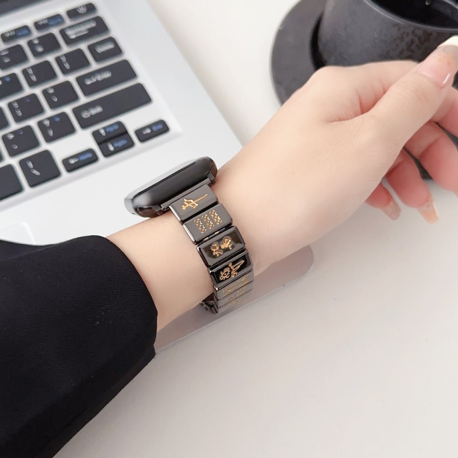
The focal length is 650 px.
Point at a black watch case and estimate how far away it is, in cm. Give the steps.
Location: (170, 187)
Edge pixels: (127, 209), (214, 162)
Span in pixels = sqrt((214 - 127)^2 + (209 - 162)^2) = 99 px
Real span: about 4.1 cm
Depth = focal length * real span / span in pixels = 650 * 4.1 / 99 = 26.9 cm
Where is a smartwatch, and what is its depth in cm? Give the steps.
Location: (201, 227)
Edge pixels: (167, 172), (245, 297)
Span in pixels = sqrt((245 - 167)^2 + (297 - 172)^2) = 147 px
Real span: about 6.2 cm
Depth = focal length * real span / span in pixels = 650 * 6.2 / 147 = 27.4 cm
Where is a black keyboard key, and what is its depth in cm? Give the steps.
Location: (111, 106)
Edge pixels: (76, 118), (147, 93)
Span in pixels = sqrt((147 - 76)^2 + (118 - 93)^2) = 75 px
Real span: about 3.6 cm
Depth = focal length * real span / span in pixels = 650 * 3.6 / 75 = 31.2 cm
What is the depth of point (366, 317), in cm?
28.8
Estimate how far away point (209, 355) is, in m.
0.280
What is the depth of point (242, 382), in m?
0.275
